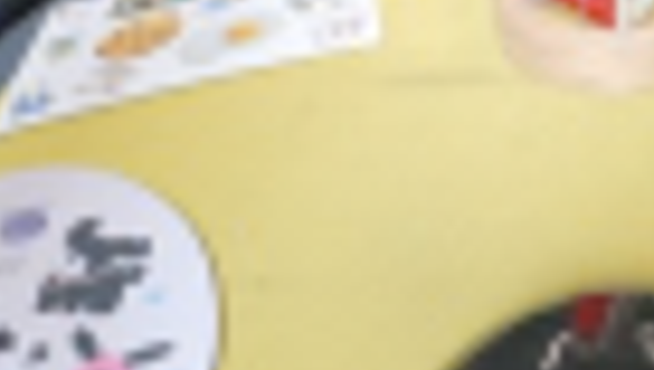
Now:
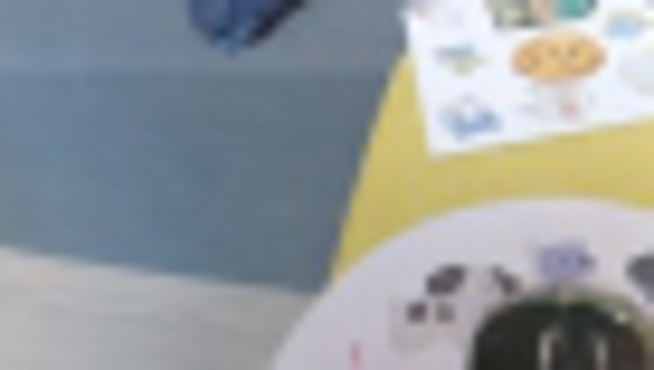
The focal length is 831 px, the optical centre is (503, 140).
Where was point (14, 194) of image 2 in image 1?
out of view
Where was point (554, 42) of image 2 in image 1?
[145, 23]
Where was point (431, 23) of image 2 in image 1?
[63, 20]
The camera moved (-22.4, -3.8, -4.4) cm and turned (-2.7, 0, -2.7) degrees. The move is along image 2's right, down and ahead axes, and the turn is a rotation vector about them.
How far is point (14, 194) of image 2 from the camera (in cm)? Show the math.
Same point in image 1: out of view, so can't triangulate
Depth ≈ 79.6 cm
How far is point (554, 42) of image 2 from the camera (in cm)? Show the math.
Same point in image 1: (145, 23)
Lens distortion: too large to triangulate
Depth ≈ 46.9 cm
